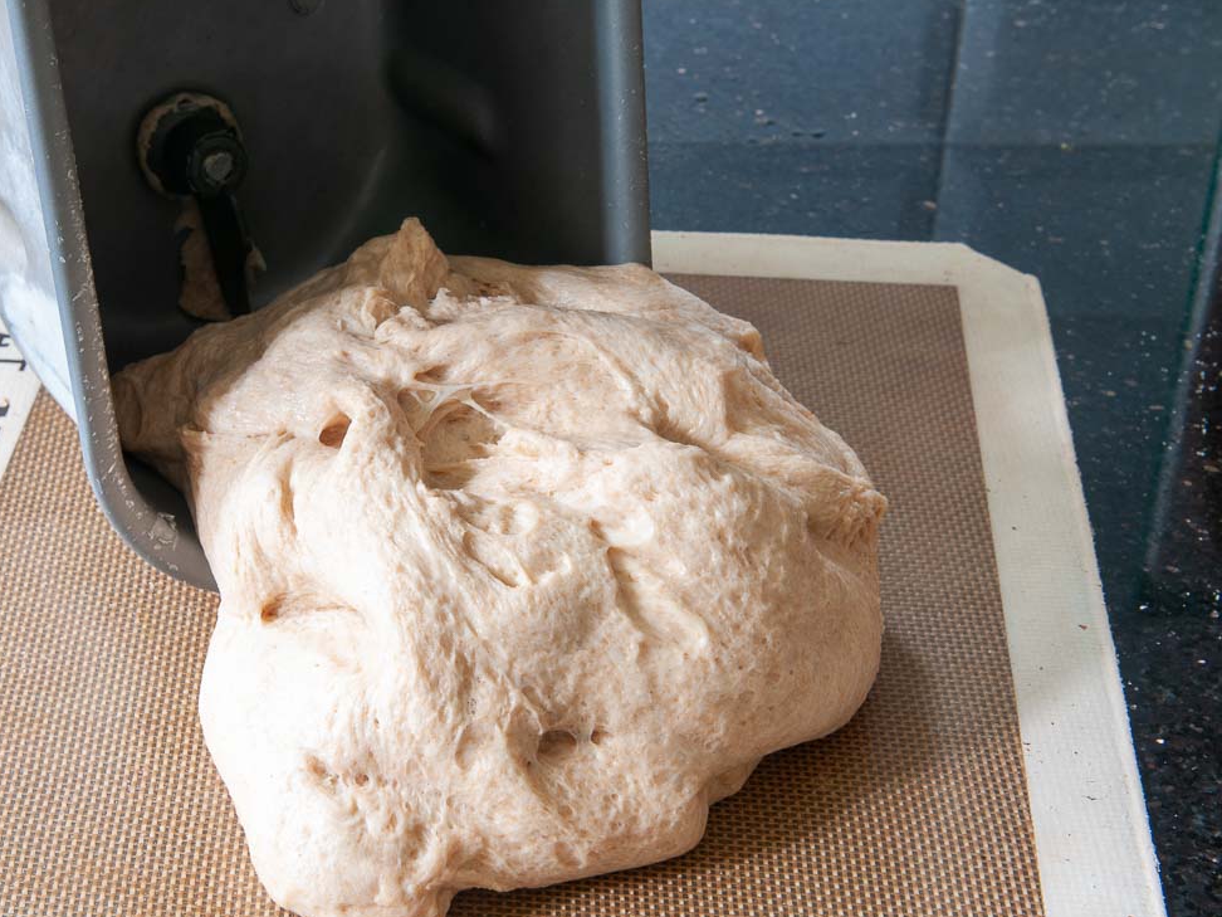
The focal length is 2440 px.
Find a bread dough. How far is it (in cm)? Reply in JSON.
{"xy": [499, 571], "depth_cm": 54.9}
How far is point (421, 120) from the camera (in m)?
0.730
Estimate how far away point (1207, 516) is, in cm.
69.9
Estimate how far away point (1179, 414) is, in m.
0.741
